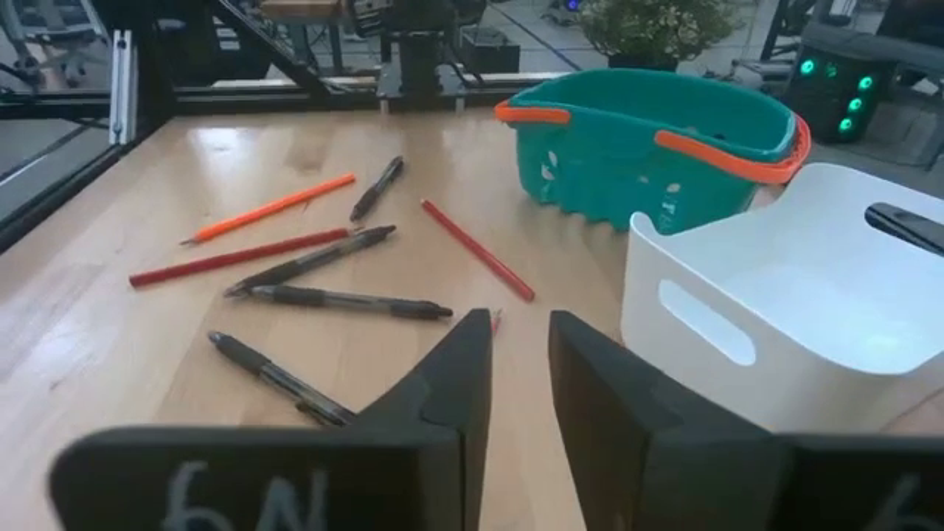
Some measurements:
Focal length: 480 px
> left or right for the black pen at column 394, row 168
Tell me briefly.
The answer is left.
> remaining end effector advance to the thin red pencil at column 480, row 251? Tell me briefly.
The thin red pencil at column 480, row 251: 10 inches.
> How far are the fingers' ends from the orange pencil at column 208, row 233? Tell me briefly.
About 15 inches straight-line.
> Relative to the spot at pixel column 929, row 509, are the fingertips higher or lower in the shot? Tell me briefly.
In the shot, the fingertips appear higher than the spot at pixel column 929, row 509.
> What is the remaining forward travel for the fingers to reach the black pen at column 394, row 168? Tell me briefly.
That'd be 16 inches.
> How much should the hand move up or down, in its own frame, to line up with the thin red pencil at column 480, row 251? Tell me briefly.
Go 3 inches down.
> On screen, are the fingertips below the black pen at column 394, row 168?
Yes.
